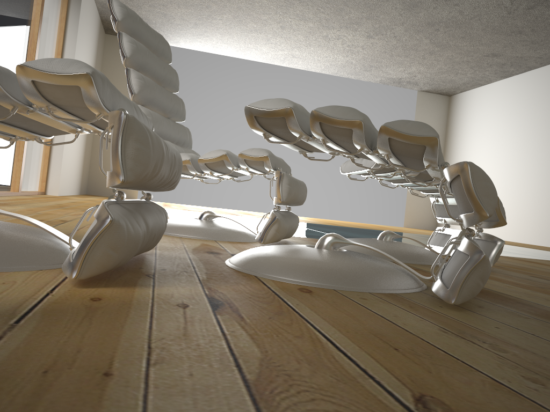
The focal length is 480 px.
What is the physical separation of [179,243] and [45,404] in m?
1.30

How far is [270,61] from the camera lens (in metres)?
7.72

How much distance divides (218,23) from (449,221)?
4916 millimetres

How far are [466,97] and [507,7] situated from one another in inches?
132

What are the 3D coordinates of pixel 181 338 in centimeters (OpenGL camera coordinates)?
(-11, -18, -57)

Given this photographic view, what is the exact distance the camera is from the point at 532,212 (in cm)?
644

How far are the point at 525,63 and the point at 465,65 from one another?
76 centimetres

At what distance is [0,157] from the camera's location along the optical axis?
359cm

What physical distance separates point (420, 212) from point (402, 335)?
321 inches

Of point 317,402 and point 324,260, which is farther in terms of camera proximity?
point 324,260

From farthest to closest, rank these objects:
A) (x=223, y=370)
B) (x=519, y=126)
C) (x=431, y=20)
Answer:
(x=519, y=126)
(x=431, y=20)
(x=223, y=370)

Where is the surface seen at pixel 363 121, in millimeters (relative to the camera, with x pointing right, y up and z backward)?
(193, 153, -1036)

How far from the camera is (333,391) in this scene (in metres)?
0.46

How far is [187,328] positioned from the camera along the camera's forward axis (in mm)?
622

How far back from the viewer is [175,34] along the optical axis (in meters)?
6.89

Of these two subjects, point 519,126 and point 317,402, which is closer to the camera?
point 317,402

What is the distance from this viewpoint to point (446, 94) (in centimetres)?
849

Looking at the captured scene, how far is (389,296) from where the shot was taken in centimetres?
103

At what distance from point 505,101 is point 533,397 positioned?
7604mm

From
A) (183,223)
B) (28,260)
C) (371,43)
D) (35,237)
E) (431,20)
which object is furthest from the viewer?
(371,43)

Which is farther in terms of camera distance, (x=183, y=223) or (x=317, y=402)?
(x=183, y=223)

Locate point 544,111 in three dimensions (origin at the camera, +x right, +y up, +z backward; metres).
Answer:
(3.65, 1.09, -6.43)

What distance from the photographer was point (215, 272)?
1.11m
